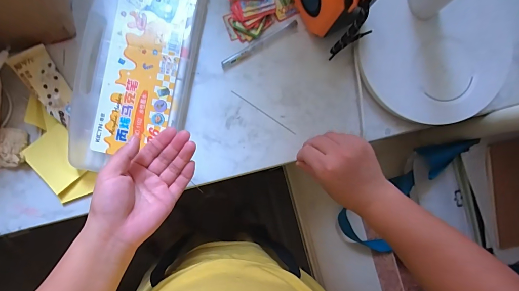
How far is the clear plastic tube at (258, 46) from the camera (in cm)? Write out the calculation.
Endpoints: (221, 65), (297, 21)
Real size ~ 12.2 cm
Size in pixels = sqrt((297 - 221)**2 + (65 - 21)**2) = 88 px
Focal length ~ 300 px
Depth = focal length * real size / size in pixels = 300 * 12.2 / 88 = 41.6 cm
